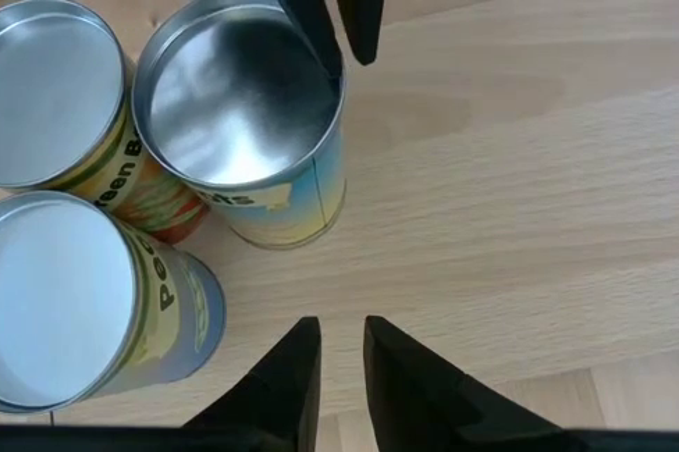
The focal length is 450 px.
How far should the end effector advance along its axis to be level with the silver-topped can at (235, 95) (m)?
0.055 metres
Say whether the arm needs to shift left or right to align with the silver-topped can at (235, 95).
Left
